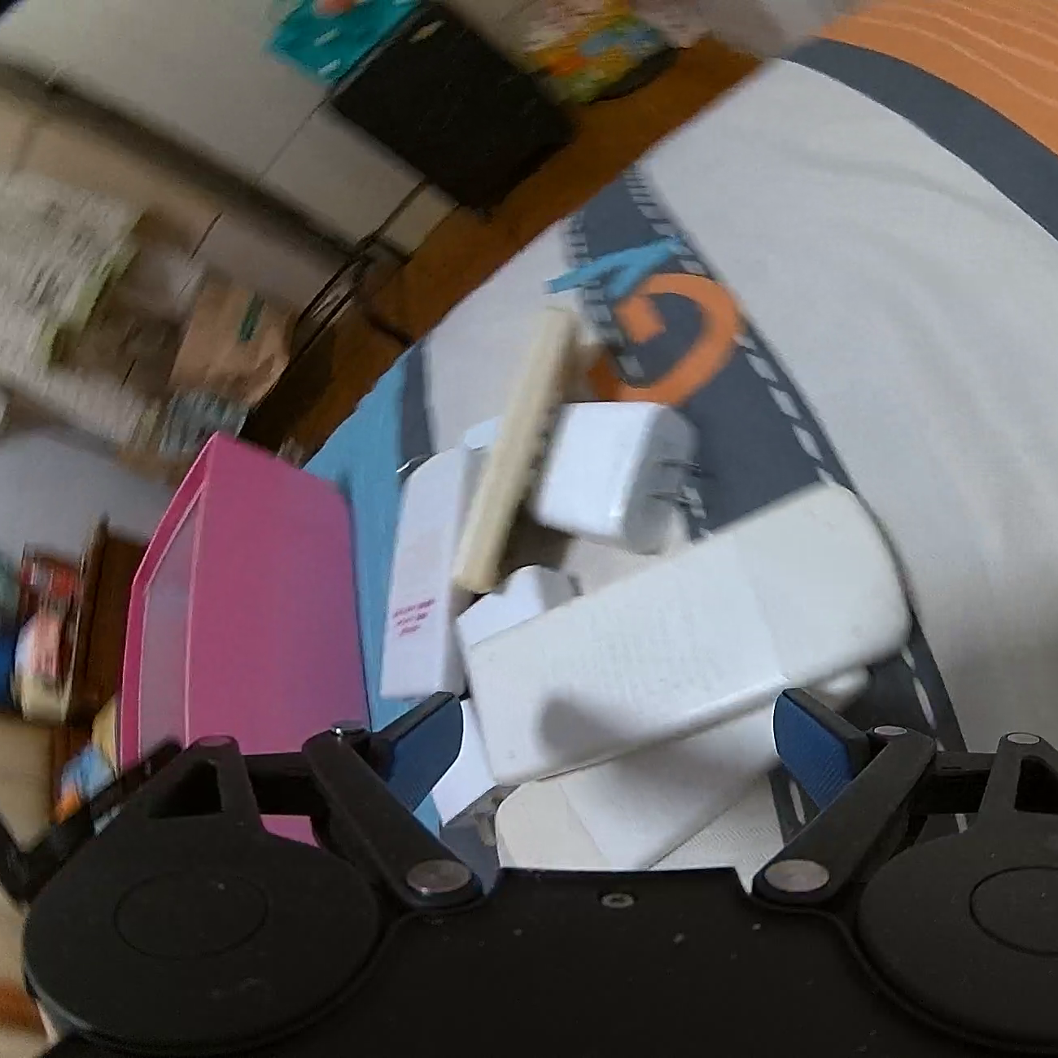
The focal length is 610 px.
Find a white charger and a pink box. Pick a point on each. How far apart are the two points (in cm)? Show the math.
White charger: pixel (617, 465), depth: about 20.9 cm
Pink box: pixel (242, 618), depth: about 26.0 cm
Difference in the image plane: about 19.7 cm
Depth difference = 26.0 - 20.9 = 5.1 cm
Total distance = sqrt(difference in the image plane^2 + depth difference^2) = sqrt(19.7^2 + 5.1^2) = 20.3 cm
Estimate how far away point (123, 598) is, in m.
1.01
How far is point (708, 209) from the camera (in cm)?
25.1
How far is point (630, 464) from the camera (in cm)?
20.6
